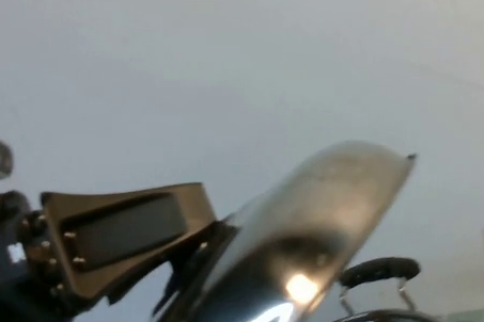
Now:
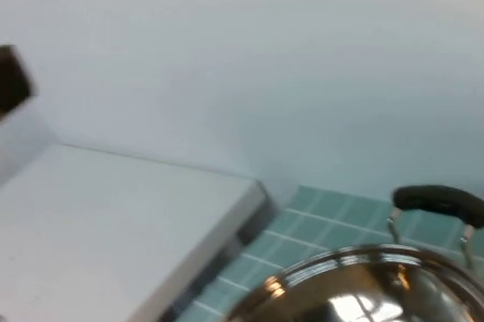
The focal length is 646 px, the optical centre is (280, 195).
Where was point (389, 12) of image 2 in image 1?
[293, 143]
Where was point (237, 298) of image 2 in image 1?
out of view
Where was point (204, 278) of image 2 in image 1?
out of view
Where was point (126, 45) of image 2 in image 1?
hidden
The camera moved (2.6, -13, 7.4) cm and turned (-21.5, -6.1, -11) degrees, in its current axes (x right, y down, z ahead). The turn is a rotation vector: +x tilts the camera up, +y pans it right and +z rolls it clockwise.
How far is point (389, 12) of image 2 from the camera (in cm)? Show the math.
Same point in image 1: (293, 143)
Lens distortion: small
Corrected for the turn = (293, 143) rotated by (21.5, 6.1, 11) degrees = (404, -111)
Shift in y = -111 - 12 = -123 px
Pixels from centre = -111 - 195 = -306 px
Depth = (focal length × move down - pixels from centre × move ahead) / shift = (646 × (-13) - (-306) × 7.4) / (-123) = (-8398 - (-2264.4)) / (-123) = -6133.6 / (-123) = 49.9 cm
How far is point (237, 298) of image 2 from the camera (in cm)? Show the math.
Same point in image 1: out of view, so can't triangulate
Estimated depth ≈ 69.2 cm
